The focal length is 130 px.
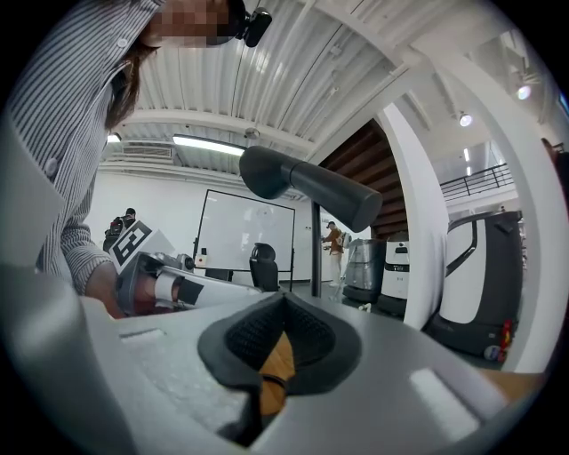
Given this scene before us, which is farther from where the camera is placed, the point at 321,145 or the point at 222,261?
the point at 321,145

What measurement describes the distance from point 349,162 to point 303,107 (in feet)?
4.092

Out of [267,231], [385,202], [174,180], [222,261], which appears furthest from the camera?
[174,180]

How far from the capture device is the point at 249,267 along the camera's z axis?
61.25 inches

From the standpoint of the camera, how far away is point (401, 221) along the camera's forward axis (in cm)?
226.3

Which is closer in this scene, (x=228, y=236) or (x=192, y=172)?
(x=228, y=236)

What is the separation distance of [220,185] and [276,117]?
2.073 metres

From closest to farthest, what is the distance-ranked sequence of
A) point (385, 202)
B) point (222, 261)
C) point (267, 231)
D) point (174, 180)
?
point (222, 261) < point (267, 231) < point (385, 202) < point (174, 180)

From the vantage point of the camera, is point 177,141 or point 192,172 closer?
point 177,141

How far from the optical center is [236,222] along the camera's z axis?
1567 millimetres

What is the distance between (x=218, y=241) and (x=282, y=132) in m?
1.864

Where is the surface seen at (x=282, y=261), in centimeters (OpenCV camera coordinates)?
(-4.6, 47.3, 181.0)

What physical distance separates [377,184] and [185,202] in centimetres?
405.7

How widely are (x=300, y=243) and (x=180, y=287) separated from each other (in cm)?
352.4

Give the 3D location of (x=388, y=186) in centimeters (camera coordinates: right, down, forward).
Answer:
(180.1, -72.1, 194.7)

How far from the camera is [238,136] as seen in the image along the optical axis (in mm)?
2028

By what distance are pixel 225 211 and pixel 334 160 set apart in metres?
2.040

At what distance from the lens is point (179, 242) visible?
253.4cm

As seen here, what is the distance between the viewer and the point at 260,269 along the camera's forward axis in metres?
1.240

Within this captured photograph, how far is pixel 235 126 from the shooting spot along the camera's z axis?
5.369ft

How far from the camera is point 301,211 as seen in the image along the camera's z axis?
12.228ft

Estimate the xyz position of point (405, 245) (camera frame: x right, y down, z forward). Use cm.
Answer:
(150.9, 23.0, 134.5)

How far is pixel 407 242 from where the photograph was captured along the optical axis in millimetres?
1328
